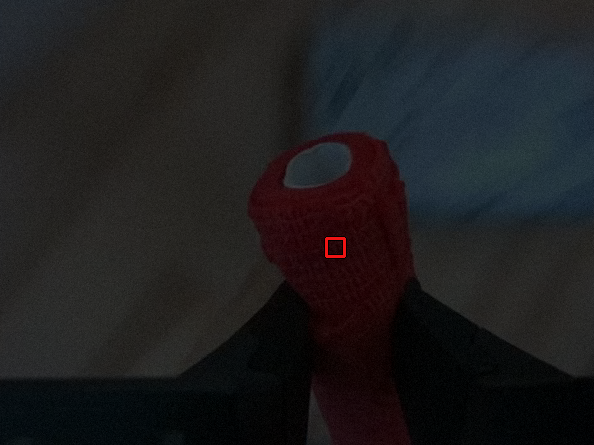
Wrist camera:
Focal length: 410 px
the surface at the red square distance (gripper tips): 4 centimetres.
